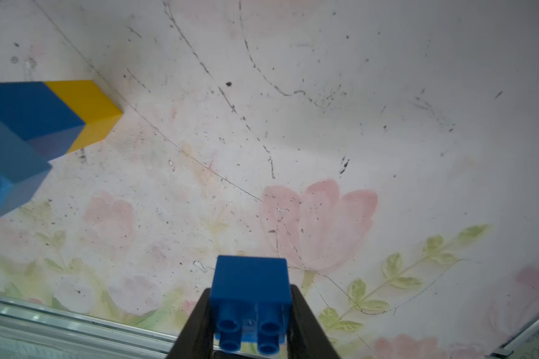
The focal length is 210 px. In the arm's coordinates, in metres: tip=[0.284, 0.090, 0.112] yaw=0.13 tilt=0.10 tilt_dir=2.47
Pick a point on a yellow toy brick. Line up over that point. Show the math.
Yellow toy brick: pixel (84, 98)
Going straight down, the gripper lands at: (256, 195)
Error right in the image ≈ -0.123 m
Error up in the image ≈ 0.078 m
Image right, in the arm's axes = (cos(yaw), sin(yaw)) = (cos(0.13), sin(0.13)) = (0.992, 0.130)
Image up, in the arm's axes = (-sin(yaw), cos(yaw)) = (-0.130, 0.992)
Move = error right × image right + error up × image up = -0.123 × (0.992, 0.130) + 0.078 × (-0.130, 0.992) = (-0.132, 0.061) m
New position = tip + move = (0.284, 0.090) + (-0.132, 0.061) = (0.152, 0.151) m
Distance to move = √((-0.132)² + 0.061²) = 0.145 m
Lined up before the move (within 0.02 m)? 0.145 ≥ 0.02, so no
